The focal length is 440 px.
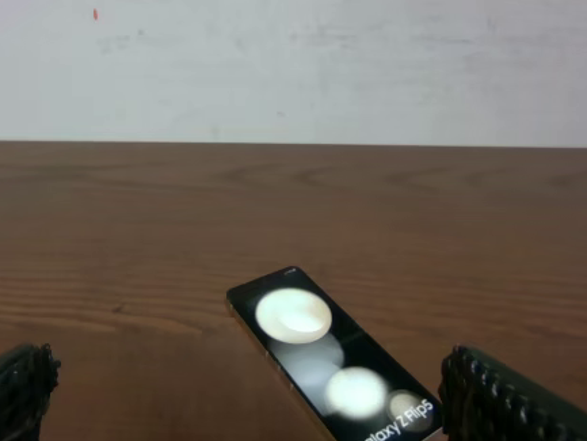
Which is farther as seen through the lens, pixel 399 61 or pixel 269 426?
pixel 399 61

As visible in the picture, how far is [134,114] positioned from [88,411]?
42.2 centimetres

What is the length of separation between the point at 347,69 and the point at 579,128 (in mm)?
336

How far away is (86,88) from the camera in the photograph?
0.550m

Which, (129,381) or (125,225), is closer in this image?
(129,381)

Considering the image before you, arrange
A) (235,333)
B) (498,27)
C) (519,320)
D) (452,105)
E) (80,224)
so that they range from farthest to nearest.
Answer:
(452,105) > (498,27) > (80,224) > (519,320) > (235,333)

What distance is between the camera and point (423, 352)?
31.6cm

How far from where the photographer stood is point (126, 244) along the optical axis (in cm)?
39.4

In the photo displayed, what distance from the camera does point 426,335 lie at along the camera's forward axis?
12.93 inches

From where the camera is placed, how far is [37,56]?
1.715 feet

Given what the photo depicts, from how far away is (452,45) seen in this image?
56.4cm

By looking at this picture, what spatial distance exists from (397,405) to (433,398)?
0.023 meters

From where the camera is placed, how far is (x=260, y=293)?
0.342m

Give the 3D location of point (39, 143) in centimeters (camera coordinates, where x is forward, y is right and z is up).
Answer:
(57.8, -35.3, 10.8)

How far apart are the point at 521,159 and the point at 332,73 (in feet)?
0.898

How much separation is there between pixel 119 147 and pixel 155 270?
0.935ft

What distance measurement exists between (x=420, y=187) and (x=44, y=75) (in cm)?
49.2

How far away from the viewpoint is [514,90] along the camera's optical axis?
60.3 centimetres

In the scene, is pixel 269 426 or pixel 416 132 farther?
pixel 416 132

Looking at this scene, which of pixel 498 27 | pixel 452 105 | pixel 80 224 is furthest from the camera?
pixel 452 105

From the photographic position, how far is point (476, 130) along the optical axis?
2.064ft

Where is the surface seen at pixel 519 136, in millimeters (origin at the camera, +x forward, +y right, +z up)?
(639, 310, 116)

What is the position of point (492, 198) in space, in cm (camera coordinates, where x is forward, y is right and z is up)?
(51.3, 21.9, 2.4)
